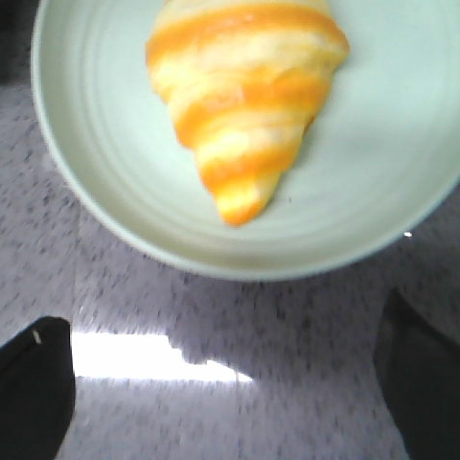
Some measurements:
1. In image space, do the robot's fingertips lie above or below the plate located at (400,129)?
Below.
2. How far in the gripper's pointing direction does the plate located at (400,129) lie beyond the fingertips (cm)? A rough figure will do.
11cm.
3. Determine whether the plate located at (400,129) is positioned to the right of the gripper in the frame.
Yes.
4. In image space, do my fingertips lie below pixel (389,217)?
Yes.
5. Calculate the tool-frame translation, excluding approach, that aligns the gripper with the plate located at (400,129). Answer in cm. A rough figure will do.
8cm to the right, 3cm up.
